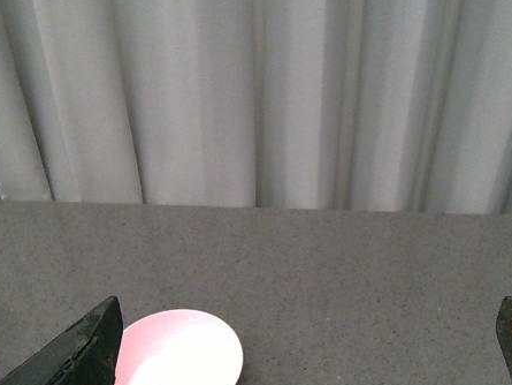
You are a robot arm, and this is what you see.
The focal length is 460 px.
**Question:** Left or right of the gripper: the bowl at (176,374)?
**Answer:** left

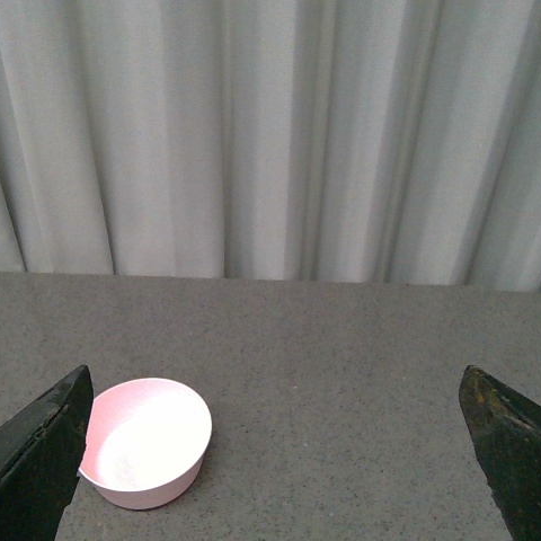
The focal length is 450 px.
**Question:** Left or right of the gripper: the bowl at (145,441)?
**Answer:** left

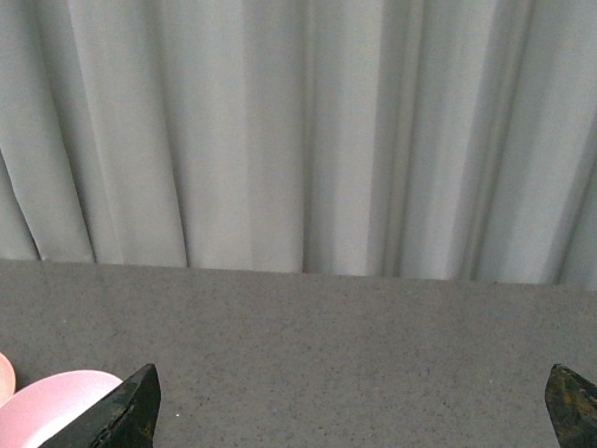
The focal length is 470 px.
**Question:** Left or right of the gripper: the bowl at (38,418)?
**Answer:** left

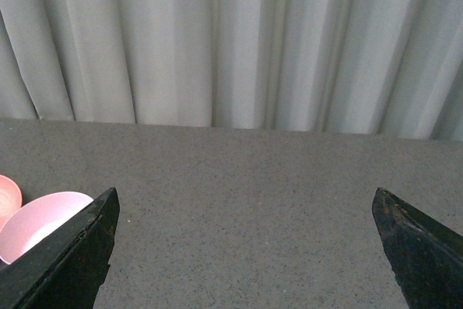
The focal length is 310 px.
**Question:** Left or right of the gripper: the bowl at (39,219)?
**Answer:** left

